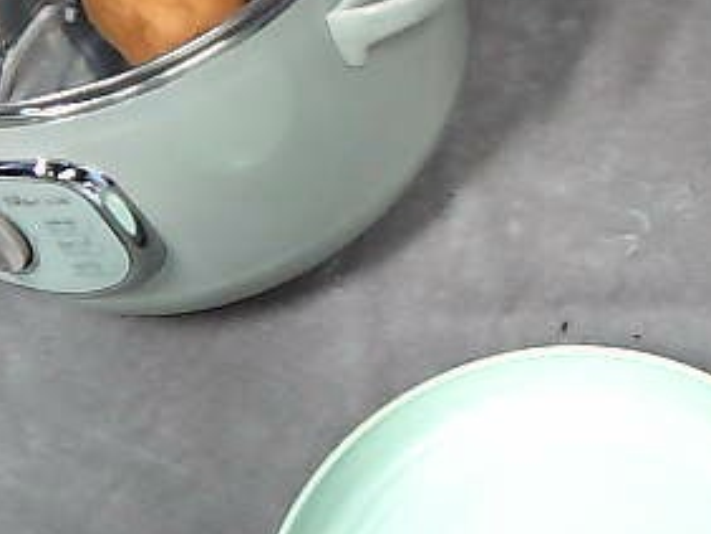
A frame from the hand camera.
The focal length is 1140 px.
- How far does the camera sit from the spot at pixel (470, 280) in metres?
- Approx. 0.466 m.
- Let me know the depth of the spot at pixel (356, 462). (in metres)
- Approx. 0.404 m.
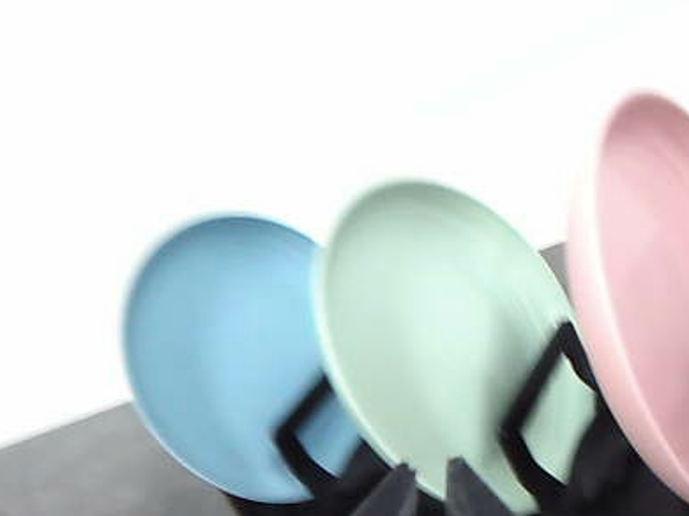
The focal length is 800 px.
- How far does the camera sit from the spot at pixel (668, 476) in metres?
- Approx. 0.300 m.
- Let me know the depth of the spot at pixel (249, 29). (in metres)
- Approx. 0.731 m.
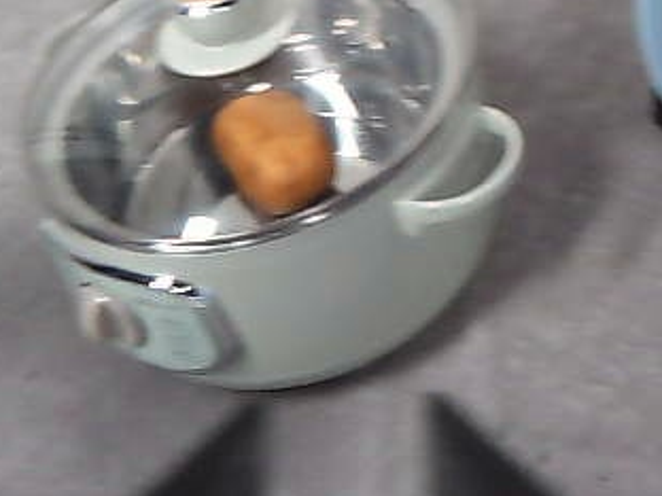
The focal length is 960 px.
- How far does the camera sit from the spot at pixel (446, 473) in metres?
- Approx. 0.103 m.
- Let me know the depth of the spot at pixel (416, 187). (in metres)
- Approx. 0.435 m.
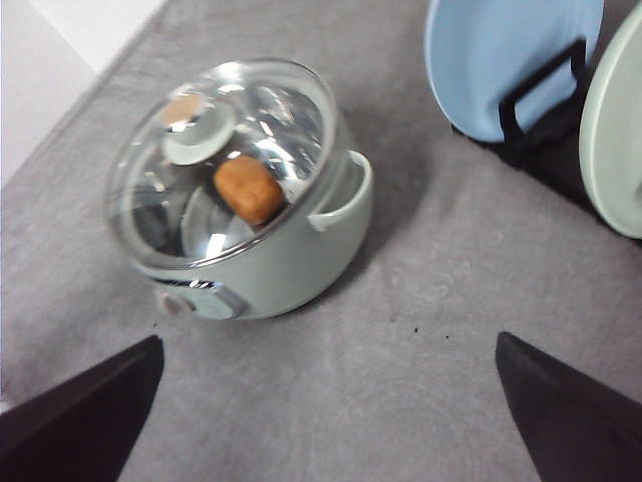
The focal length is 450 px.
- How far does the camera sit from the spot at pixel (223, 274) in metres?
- Approx. 0.370 m.
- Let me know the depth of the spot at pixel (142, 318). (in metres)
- Approx. 0.535 m.
